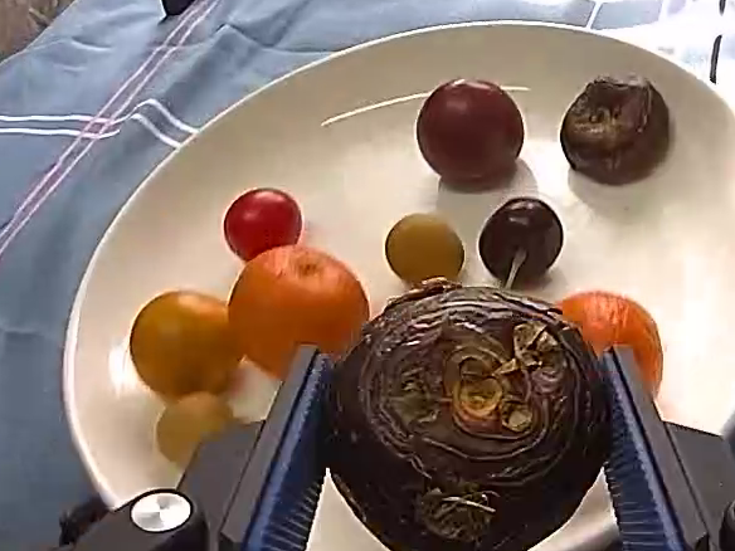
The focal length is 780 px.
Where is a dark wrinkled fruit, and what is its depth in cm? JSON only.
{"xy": [465, 435], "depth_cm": 10.7}
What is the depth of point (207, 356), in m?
0.24
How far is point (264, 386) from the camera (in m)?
0.26
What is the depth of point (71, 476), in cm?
24.5
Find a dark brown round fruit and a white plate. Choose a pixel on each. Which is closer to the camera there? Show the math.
Dark brown round fruit: pixel (472, 128), depth: about 29.0 cm
White plate: pixel (696, 243), depth: about 25.7 cm
Compare the depths: 25.7 < 29.0
Answer: white plate
